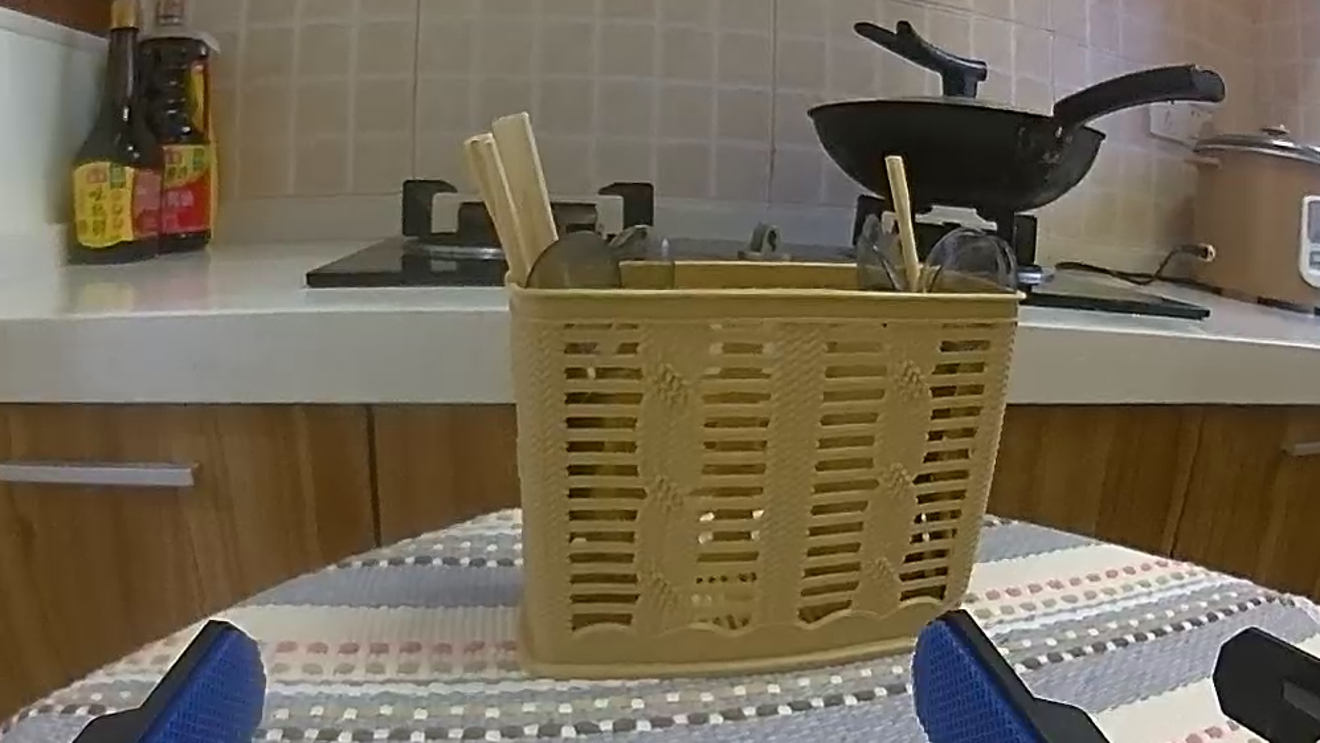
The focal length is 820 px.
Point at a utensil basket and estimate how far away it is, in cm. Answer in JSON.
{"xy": [756, 458], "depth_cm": 27.3}
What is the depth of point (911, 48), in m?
0.669
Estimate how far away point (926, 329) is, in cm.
26.5
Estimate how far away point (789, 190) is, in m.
1.006
